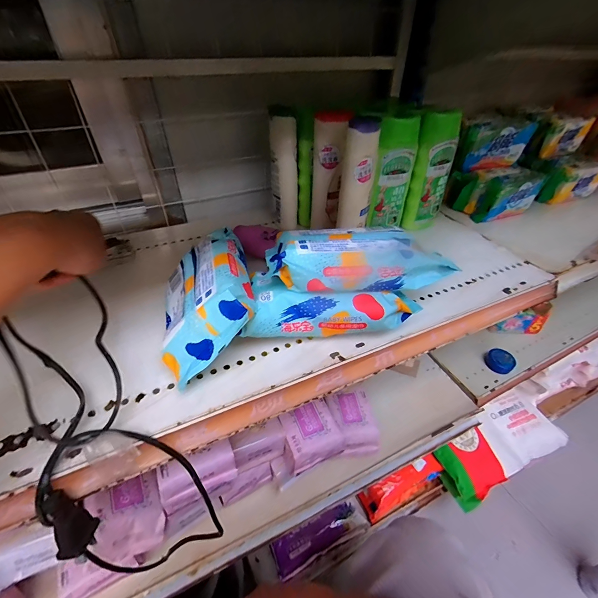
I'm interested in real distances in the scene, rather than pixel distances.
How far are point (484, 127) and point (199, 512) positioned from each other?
685 millimetres

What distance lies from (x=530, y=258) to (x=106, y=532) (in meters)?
0.63

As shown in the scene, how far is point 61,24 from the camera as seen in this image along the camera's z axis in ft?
1.29

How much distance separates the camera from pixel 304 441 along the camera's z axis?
0.41m

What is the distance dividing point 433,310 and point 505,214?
30.7cm

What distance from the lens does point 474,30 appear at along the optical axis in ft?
1.65

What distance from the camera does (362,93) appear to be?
1.572ft

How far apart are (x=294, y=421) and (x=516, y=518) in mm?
793

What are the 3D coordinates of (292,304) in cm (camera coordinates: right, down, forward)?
(-0.6, 0.5, 28.5)

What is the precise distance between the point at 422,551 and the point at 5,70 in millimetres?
719

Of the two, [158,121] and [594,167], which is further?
[594,167]

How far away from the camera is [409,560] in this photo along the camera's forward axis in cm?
34.9

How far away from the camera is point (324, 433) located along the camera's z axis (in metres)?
0.42

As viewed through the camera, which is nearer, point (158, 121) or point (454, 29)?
point (158, 121)

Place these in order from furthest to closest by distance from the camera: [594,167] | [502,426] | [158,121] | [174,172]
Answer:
1. [502,426]
2. [594,167]
3. [174,172]
4. [158,121]

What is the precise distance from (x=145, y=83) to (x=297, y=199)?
252mm

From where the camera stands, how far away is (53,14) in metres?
0.38

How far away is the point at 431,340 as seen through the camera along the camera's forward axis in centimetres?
34.2

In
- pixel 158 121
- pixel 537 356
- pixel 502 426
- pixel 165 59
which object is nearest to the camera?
pixel 165 59

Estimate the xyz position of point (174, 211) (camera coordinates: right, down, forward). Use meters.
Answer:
(-0.218, -0.153, 0.540)

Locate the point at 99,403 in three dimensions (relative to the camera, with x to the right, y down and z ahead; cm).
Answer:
(-17.0, 8.9, 26.2)

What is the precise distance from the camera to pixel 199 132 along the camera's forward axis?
0.48 metres

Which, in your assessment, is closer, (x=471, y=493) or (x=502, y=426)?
(x=471, y=493)
